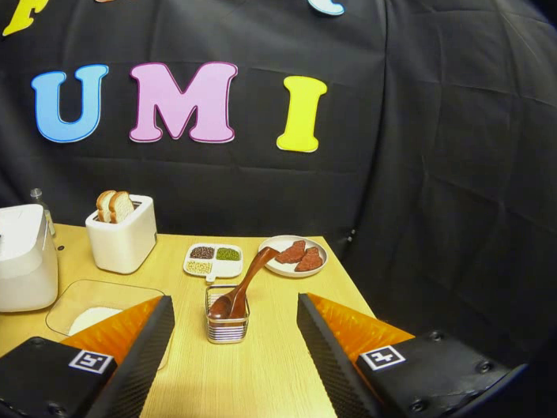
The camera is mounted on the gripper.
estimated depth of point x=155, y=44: 60 cm
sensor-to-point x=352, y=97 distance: 87 cm
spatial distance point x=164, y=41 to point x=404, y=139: 97 cm
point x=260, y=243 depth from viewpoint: 81 cm
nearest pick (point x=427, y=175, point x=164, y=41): point x=164, y=41
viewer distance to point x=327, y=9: 70 cm
